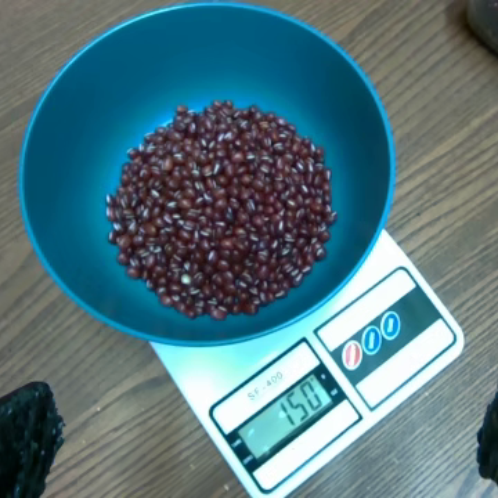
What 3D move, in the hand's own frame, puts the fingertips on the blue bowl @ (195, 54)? Left by 4.5 cm, then up by 6.0 cm, then forward by 19.6 cm.
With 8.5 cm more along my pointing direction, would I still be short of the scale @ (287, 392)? Yes.
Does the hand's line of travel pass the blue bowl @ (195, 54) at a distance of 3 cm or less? No.
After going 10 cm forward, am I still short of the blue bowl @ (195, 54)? Yes.
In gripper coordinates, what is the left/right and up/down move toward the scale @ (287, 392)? Right by 0.5 cm, then down by 11.1 cm.
